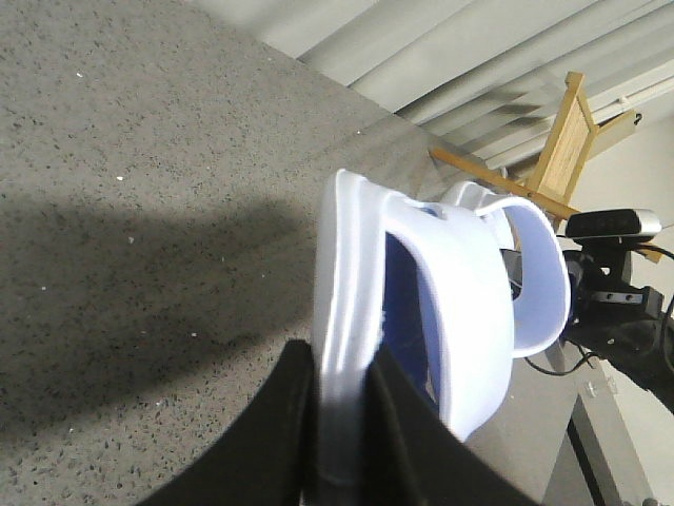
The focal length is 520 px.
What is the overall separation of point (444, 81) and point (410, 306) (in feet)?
2.47

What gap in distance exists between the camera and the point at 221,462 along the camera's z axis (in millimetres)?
68

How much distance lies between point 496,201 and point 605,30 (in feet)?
2.63

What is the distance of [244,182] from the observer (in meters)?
0.44

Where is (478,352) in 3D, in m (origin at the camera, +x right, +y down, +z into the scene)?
(0.040, 0.034, 0.148)

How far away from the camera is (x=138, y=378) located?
0.927 feet

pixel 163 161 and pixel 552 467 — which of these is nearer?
pixel 163 161

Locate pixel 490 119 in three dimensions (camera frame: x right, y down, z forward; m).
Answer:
(0.330, -0.243, 1.127)

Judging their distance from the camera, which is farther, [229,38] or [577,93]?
[577,93]

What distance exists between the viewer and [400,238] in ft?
0.46

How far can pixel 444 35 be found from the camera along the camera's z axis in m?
0.71

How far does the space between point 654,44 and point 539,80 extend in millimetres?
235

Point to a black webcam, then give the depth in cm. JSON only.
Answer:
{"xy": [617, 224], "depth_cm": 44.2}

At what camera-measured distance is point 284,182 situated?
0.49 metres

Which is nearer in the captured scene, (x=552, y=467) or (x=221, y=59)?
(x=221, y=59)

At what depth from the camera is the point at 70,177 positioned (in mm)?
293

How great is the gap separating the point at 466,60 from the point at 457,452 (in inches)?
31.62

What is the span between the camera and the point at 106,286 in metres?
0.29
